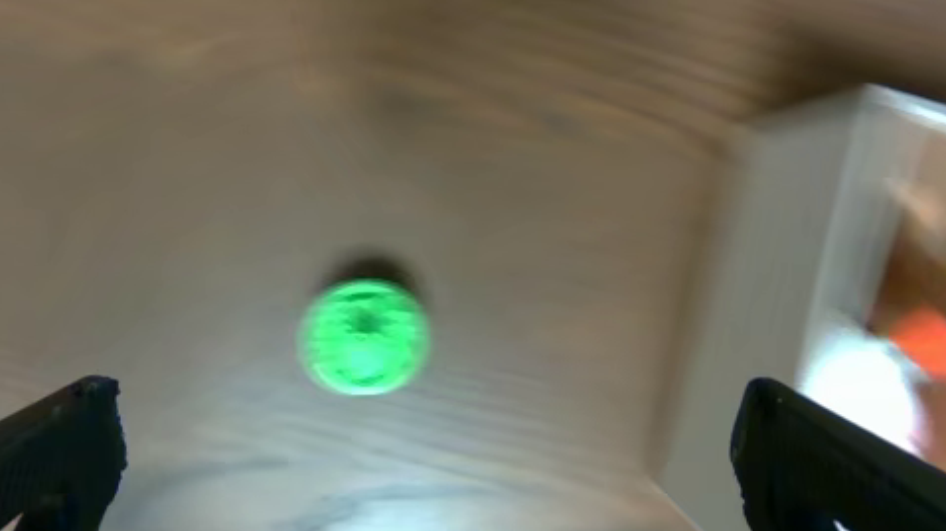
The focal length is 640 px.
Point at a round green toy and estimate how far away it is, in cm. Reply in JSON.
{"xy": [364, 330], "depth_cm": 29.3}
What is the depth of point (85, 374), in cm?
30.9
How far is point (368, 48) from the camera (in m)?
0.327
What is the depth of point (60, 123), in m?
0.316
